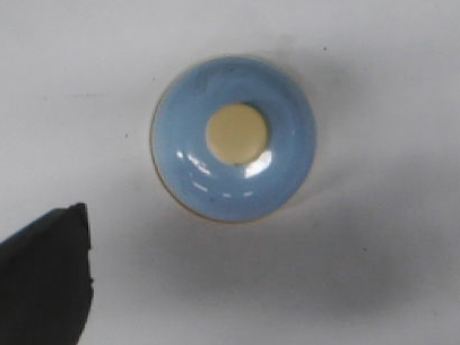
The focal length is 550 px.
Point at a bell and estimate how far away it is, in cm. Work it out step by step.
Position in the image: (234, 138)
Edges: (233, 55), (233, 222)
Size in pixels = 222 - 55 = 167 px
Physical size ≈ 6.0 cm
Distance from the camera = focal length × physical size / size in pixels = 550 × 6.0 / 167 = 19.8 cm
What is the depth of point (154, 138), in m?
0.20
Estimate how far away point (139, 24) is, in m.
0.23
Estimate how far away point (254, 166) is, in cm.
19.3
